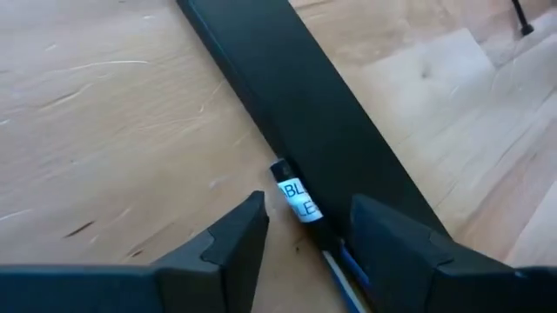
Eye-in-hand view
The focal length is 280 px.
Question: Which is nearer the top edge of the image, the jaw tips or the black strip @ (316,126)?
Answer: the black strip @ (316,126)

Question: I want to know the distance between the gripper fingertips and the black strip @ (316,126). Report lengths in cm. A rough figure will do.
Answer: 3

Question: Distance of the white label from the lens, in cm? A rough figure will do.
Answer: 10

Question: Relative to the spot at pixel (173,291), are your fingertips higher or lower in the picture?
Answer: higher

